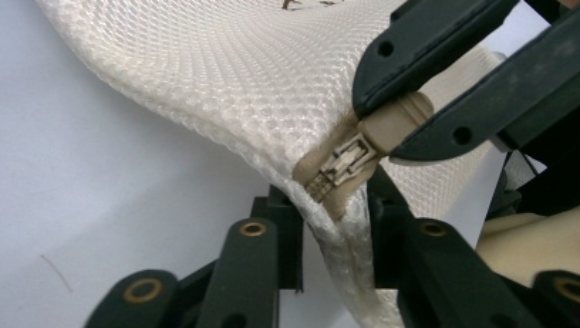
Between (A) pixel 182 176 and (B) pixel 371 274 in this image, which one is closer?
(B) pixel 371 274

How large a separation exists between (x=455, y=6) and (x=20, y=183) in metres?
0.121

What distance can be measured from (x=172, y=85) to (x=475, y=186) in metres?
0.178

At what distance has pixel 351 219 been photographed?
2.64 inches

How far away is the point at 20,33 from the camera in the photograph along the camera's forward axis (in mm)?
114

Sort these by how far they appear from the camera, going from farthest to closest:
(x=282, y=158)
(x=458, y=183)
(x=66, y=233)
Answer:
(x=458, y=183) → (x=66, y=233) → (x=282, y=158)

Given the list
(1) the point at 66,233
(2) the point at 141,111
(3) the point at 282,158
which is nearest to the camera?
(3) the point at 282,158

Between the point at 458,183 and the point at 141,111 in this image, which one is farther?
the point at 458,183

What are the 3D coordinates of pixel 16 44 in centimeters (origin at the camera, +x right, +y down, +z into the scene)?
(-9.8, -4.3, 11.1)

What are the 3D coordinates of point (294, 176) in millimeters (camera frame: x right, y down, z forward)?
(1, 3, 64)

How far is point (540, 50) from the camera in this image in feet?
0.161

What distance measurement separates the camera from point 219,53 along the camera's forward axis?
10.0 centimetres

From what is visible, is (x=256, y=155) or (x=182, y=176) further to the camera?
(x=182, y=176)

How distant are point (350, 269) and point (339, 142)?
0.097 feet

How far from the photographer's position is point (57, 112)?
106 millimetres

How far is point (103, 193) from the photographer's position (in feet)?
0.329

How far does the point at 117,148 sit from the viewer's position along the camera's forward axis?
0.357 ft

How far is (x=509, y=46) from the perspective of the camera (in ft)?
1.057

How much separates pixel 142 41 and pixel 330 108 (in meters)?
0.076

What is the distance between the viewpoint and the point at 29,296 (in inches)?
3.21

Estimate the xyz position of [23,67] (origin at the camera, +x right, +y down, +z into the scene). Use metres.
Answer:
(-0.093, -0.034, 0.108)

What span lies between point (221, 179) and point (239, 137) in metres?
0.054

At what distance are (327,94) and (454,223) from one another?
0.418ft
